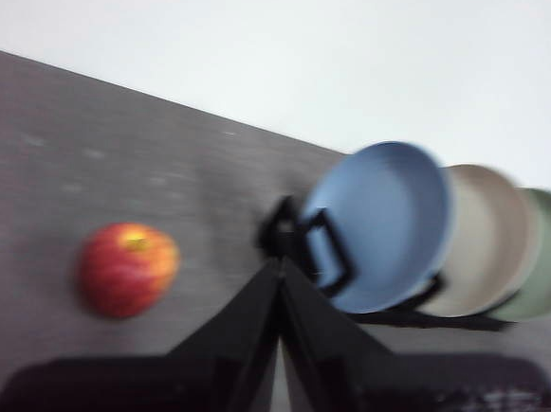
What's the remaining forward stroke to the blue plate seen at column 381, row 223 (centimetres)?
35.4 centimetres
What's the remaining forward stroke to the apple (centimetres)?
20.0 centimetres
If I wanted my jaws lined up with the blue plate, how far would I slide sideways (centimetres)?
Right: 12.0 centimetres
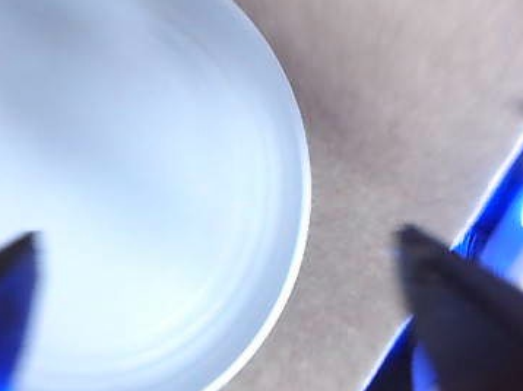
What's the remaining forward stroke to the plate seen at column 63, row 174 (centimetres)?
14.5 centimetres
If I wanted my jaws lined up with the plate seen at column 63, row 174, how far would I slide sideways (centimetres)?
Left: 6.6 centimetres
